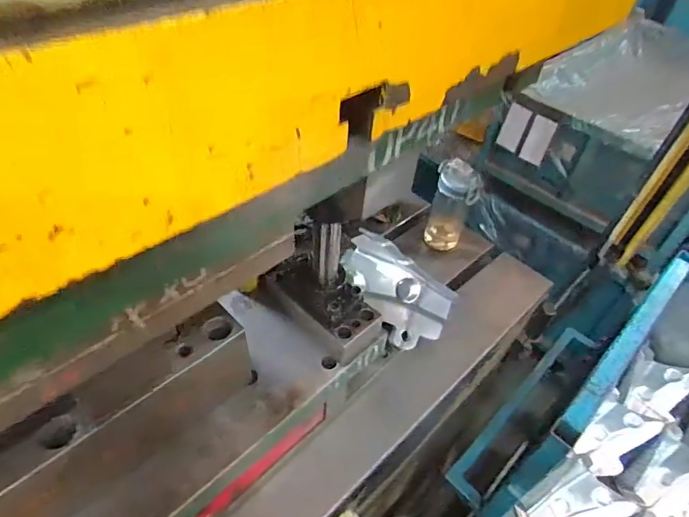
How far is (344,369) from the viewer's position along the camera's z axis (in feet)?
1.845

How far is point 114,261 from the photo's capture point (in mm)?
213

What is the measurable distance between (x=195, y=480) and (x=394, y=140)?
1.294 ft

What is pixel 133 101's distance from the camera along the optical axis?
0.177 meters

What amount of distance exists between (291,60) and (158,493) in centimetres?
43.3

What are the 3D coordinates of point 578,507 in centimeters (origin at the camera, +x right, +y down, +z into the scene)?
(47.7, 50.7, 93.0)

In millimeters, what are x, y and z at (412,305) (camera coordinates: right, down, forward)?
(102, 70, 679)

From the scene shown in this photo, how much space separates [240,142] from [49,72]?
3.47 inches

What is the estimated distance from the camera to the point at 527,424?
5.472 feet

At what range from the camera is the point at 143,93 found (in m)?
0.178

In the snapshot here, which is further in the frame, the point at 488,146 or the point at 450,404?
the point at 488,146

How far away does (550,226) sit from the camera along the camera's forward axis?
1629 mm

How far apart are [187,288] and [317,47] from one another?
17.5cm

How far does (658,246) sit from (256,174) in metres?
1.675

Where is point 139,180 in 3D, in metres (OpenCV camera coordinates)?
(-0.089, -0.034, 0.198)

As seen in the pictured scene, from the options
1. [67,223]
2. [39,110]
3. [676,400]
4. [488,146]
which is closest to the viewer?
[39,110]

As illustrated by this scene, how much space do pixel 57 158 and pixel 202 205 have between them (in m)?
0.073

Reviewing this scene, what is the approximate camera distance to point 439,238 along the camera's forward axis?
92.4 cm

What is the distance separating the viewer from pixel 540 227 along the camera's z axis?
5.428 ft

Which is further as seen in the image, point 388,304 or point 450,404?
point 450,404

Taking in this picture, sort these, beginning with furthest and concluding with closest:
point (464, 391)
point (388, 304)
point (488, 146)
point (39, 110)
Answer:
point (488, 146), point (464, 391), point (388, 304), point (39, 110)

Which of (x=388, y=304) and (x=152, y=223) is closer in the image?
(x=152, y=223)

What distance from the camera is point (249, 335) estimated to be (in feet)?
1.974
